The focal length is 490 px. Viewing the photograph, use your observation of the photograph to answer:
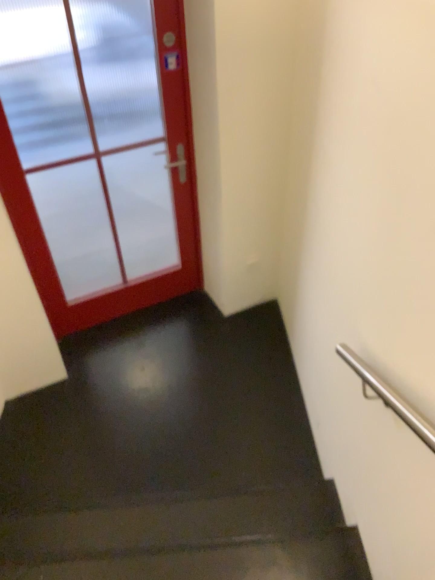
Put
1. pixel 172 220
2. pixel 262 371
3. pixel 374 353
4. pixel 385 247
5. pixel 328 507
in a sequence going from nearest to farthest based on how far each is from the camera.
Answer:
pixel 385 247 < pixel 374 353 < pixel 328 507 < pixel 262 371 < pixel 172 220

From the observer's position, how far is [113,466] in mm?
2422

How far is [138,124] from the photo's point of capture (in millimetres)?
2953

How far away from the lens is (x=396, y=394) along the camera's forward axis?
4.13 feet

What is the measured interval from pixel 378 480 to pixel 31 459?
1.74 metres

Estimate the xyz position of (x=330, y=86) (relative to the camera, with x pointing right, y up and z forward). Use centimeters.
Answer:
(39, 71, 171)

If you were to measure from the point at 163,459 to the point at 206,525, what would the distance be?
55cm

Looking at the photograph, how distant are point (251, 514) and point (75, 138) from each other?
6.43 ft

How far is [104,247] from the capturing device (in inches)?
151

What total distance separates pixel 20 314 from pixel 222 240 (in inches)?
44.7

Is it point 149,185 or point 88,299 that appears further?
point 149,185

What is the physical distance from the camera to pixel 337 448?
6.60ft

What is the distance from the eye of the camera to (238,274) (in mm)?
2992

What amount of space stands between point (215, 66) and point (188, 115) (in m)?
0.47

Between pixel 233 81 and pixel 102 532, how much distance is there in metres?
2.01

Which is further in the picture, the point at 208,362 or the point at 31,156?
the point at 208,362

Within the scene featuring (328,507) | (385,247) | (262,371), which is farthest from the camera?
(262,371)

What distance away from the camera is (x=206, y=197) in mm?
2764

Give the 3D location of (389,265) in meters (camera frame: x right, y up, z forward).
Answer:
(0.46, 0.06, 1.31)

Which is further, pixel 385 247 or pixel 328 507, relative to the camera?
pixel 328 507

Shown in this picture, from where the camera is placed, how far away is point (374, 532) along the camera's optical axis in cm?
163

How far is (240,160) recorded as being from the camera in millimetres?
2504

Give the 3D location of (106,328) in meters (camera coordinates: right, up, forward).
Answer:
(-0.72, -0.26, 3.13)
